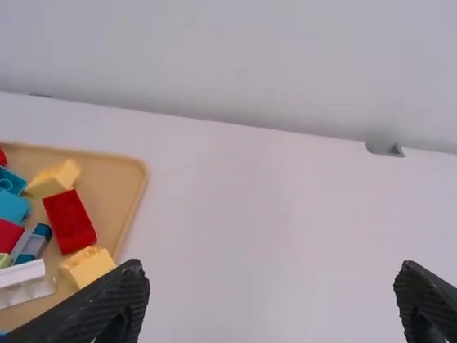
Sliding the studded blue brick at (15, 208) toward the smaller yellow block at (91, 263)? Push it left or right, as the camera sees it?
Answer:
right
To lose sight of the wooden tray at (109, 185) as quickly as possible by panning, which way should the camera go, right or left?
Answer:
right
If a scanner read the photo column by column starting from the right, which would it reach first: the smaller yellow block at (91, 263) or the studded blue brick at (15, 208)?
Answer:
the smaller yellow block
